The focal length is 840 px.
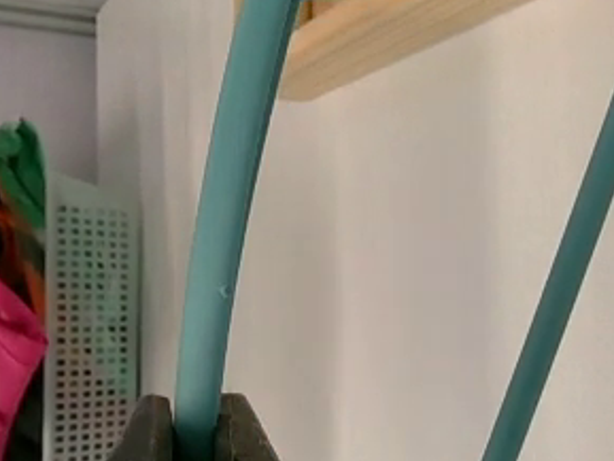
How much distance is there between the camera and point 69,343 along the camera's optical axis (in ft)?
2.527

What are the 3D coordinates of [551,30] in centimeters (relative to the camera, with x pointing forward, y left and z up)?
(36.3, -10.0, 8.2)

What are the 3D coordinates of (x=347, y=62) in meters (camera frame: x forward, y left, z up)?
(0.463, -0.021, 0.090)

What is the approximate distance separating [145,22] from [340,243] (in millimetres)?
462

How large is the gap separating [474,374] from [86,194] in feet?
1.692

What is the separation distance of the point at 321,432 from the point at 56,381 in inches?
13.84

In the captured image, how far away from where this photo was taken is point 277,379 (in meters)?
0.563

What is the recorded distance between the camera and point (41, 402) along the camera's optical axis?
2.411ft

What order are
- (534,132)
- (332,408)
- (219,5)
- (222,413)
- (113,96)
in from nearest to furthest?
1. (222,413)
2. (534,132)
3. (332,408)
4. (219,5)
5. (113,96)

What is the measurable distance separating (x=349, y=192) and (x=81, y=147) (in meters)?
0.694

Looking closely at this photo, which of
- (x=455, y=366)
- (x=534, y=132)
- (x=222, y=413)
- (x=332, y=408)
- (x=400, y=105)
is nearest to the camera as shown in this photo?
(x=222, y=413)

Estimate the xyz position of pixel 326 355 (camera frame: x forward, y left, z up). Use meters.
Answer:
(0.508, -0.011, -0.077)

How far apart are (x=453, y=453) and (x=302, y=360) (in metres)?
0.154

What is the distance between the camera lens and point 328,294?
1.671 feet

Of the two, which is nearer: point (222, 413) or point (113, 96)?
point (222, 413)

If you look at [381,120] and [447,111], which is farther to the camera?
[381,120]

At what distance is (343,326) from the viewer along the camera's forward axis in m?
0.492

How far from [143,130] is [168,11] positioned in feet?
0.404

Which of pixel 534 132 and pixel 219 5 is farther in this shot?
pixel 219 5

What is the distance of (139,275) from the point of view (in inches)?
32.77

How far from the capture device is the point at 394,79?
462 mm

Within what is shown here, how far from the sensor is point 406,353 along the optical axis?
0.436 m

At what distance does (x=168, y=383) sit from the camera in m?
0.755
